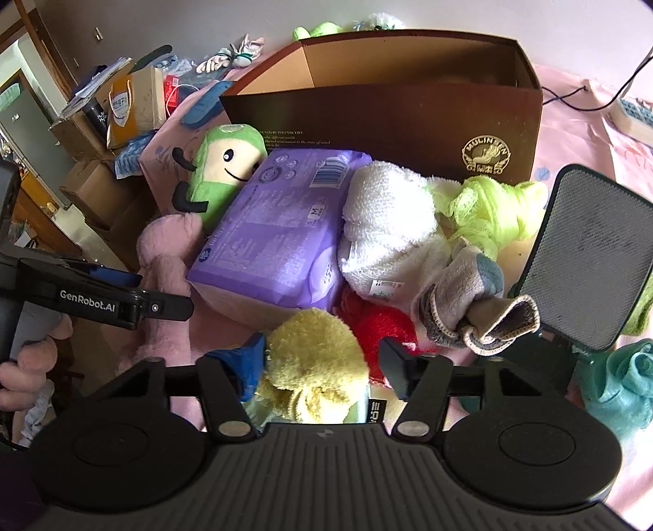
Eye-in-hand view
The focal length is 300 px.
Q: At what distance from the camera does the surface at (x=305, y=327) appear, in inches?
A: 5.1 in
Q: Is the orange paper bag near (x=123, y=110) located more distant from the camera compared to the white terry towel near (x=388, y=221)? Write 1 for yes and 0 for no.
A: 1
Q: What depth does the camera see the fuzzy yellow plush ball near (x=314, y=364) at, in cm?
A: 11.9 cm
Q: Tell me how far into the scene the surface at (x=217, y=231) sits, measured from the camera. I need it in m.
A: 0.215 m
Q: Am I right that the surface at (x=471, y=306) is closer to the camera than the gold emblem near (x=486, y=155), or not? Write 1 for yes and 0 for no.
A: 1
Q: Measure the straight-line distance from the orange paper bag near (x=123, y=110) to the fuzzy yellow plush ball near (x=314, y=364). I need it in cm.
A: 85.1 cm
